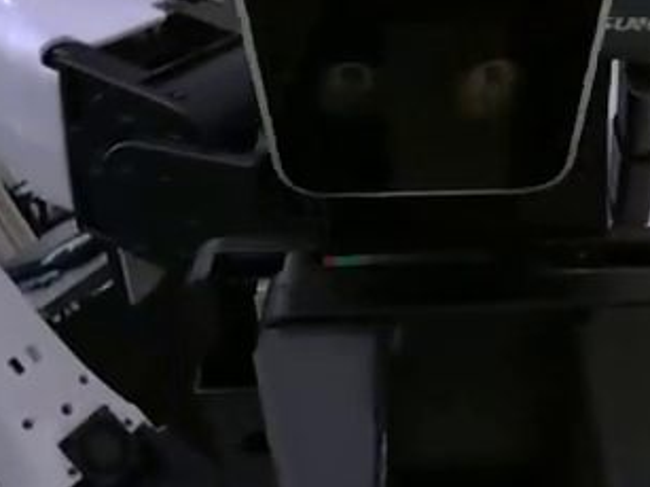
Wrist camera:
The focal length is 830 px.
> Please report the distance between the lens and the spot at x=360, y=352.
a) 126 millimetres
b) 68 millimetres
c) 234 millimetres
a) 126 millimetres
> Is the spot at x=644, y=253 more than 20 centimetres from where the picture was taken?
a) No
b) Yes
a) No
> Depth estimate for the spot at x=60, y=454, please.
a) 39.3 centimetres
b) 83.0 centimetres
a) 39.3 centimetres
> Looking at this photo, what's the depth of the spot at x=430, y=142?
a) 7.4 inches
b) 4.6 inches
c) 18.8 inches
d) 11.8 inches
b) 4.6 inches
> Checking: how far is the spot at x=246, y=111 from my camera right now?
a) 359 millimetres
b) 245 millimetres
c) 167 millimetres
b) 245 millimetres
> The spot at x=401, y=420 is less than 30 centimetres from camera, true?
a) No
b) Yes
b) Yes
